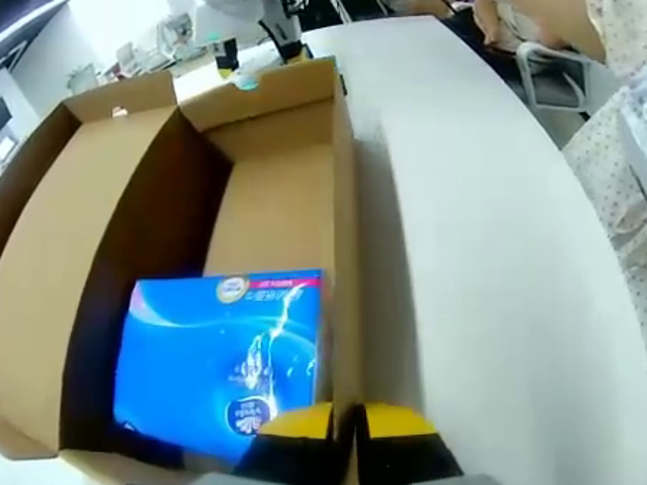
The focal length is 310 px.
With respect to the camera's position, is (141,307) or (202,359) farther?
(141,307)

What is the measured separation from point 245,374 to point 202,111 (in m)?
0.24

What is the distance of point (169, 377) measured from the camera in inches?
4.98

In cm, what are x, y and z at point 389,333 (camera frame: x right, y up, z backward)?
(4.1, -5.6, -17.7)

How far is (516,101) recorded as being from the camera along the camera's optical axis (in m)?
0.28

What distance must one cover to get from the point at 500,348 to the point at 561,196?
15.2 centimetres

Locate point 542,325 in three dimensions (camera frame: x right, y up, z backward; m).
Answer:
(0.140, -0.050, -0.151)

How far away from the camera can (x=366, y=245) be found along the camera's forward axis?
0.714 feet

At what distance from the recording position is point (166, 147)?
0.23 meters

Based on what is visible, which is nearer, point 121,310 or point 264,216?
point 121,310

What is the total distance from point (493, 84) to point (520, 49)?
1.647 ft

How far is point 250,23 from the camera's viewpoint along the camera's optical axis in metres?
0.23

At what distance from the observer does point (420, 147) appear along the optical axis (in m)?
0.26

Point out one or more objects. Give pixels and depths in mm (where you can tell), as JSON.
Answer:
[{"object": "white table", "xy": [479, 254], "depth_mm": 191}, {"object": "brown cardboard shoe box", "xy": [32, 282]}, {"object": "dark blue packet", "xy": [225, 361], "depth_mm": 124}]

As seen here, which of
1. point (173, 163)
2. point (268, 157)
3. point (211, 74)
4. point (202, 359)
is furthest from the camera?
point (211, 74)

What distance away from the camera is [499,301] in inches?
6.66

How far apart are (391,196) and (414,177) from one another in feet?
0.09

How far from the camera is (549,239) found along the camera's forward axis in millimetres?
182
